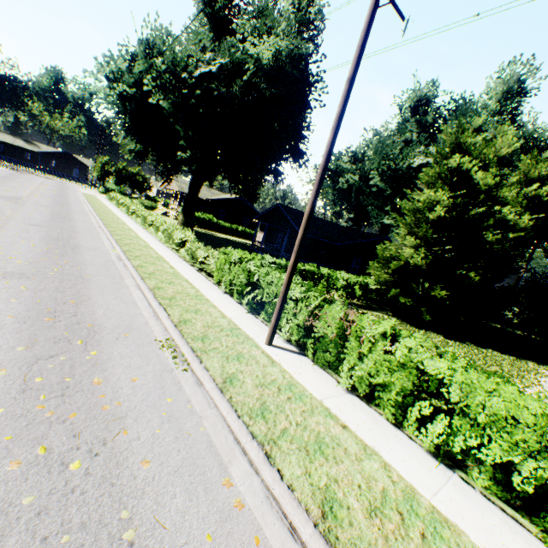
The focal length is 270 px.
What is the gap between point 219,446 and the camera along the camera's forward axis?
396 cm

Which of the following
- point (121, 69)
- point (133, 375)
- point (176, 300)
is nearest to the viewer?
point (133, 375)

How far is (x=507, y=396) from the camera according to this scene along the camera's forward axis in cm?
439

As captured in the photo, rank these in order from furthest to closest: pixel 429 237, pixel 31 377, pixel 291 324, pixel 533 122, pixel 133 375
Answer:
pixel 533 122 → pixel 429 237 → pixel 291 324 → pixel 133 375 → pixel 31 377

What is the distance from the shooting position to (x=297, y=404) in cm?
530

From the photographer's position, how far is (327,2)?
19750mm

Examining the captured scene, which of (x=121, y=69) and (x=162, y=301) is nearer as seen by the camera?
(x=162, y=301)

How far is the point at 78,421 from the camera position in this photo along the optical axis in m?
3.67

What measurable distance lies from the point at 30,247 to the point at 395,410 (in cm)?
1279

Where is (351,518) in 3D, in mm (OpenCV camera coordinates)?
(950, 2995, 3357)

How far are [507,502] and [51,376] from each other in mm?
7688

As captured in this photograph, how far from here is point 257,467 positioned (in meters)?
3.76

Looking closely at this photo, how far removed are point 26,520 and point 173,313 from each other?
17.6 feet

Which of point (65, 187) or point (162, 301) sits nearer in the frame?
point (162, 301)

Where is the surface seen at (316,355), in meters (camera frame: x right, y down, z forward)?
(1.10, 2.12, 7.09)

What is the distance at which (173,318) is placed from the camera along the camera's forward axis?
746 centimetres

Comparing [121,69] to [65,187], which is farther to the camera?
[65,187]

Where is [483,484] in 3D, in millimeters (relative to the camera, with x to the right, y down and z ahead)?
(3417, 3431, 4473)

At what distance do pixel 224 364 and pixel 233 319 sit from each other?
2775 millimetres

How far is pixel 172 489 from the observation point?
10.4 ft

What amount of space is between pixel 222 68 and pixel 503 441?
949 inches

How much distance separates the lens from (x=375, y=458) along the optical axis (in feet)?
14.7

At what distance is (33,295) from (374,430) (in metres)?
8.20
